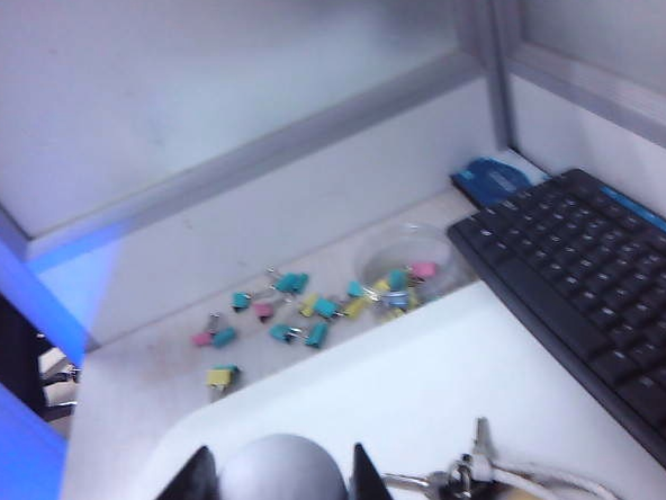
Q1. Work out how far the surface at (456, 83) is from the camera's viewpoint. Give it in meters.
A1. Somewhere near 0.581 m.

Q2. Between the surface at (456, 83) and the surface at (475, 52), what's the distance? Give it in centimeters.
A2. I get 3.8 cm.

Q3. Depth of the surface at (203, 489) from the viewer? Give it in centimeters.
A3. Estimated at 8.5 cm.

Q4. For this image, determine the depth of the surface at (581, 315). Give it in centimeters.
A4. Roughly 36.3 cm from the viewpoint.

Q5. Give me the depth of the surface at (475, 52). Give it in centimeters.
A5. I'd estimate 57.0 cm.

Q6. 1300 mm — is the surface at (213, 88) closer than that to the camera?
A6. Yes

